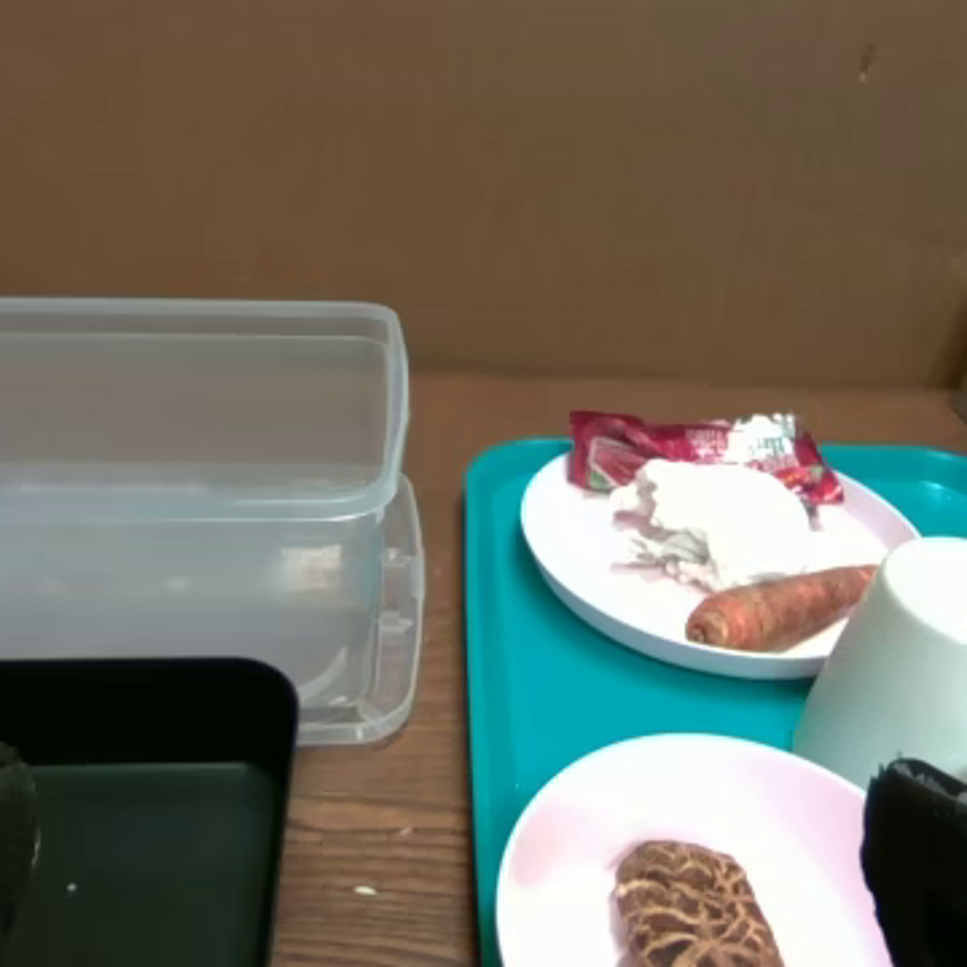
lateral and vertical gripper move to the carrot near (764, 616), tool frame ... Right 122mm, down 125mm
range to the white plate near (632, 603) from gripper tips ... 302mm
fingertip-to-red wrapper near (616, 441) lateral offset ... Right 82mm
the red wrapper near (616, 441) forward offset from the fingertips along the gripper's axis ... 337mm
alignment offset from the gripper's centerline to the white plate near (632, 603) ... Right 79mm, down 144mm
